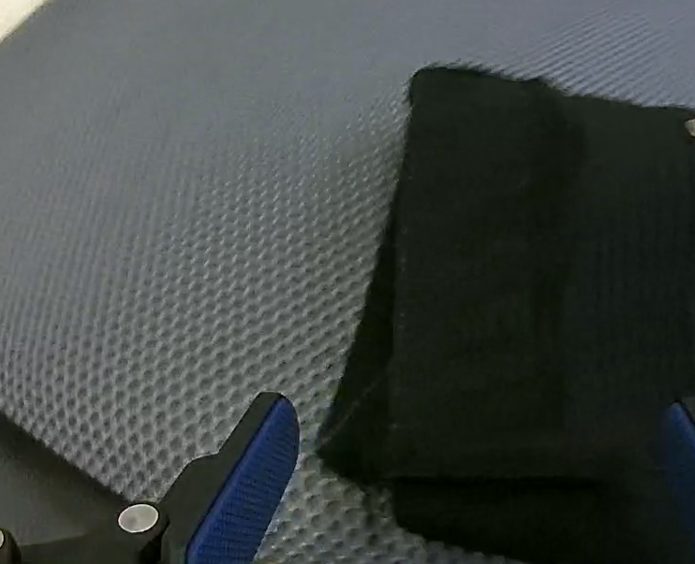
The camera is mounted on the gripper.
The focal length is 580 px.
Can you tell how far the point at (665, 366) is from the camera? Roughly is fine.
0.15 meters
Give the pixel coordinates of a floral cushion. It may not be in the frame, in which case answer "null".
null
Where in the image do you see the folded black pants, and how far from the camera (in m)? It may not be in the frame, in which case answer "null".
(661, 287), 0.16 meters
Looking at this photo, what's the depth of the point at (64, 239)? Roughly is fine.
0.22 meters
